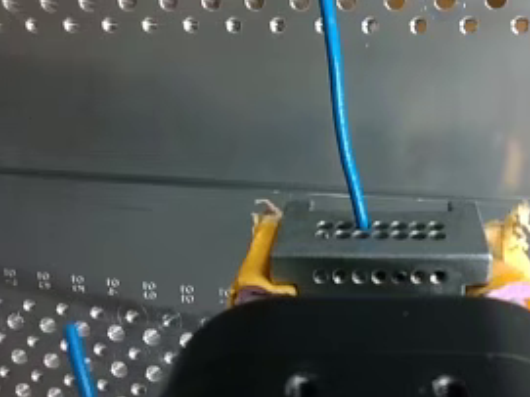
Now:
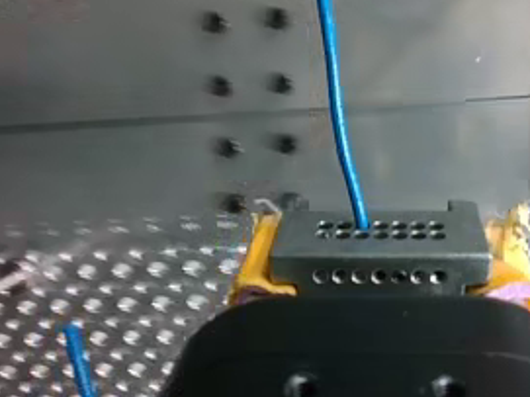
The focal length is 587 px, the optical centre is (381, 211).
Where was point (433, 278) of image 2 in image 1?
moved
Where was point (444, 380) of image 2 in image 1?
on the gripper
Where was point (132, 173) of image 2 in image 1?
hidden
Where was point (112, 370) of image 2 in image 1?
out of view
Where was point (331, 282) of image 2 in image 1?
moved
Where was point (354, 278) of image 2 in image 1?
moved
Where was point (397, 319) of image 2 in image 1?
on the gripper
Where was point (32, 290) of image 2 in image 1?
hidden
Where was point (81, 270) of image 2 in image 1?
hidden
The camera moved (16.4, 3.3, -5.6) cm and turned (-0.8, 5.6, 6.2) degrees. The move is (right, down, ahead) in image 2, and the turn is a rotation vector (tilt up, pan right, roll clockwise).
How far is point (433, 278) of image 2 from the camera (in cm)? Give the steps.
In image 1: it moved, so can't triangulate
Depth by eye ≈ 12.2 cm
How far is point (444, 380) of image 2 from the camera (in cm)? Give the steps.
In image 1: it moves with the camera, so can't triangulate
Depth by eye ≈ 7.6 cm
